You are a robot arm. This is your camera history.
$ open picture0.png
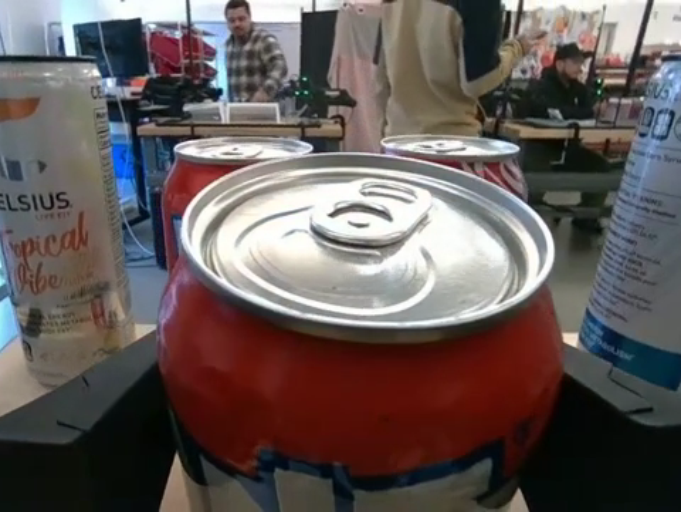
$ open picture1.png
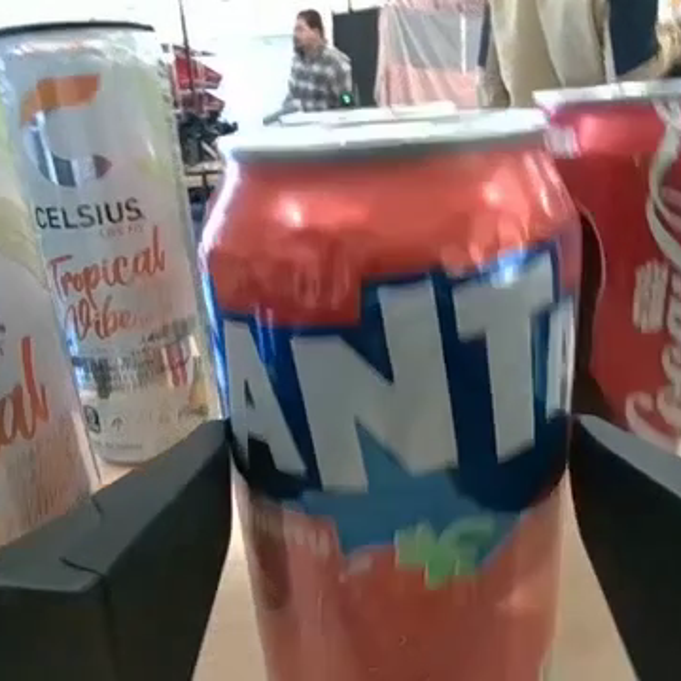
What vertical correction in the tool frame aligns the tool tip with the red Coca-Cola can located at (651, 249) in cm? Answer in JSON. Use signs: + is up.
{"up_cm": 2}
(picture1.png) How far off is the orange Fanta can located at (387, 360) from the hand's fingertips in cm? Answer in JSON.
{"estimate_cm": 3}
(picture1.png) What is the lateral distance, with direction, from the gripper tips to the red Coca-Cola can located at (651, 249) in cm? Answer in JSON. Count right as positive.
{"right_cm": 8}
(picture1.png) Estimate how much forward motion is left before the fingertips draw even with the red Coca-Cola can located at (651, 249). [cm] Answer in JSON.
{"estimate_cm": 9}
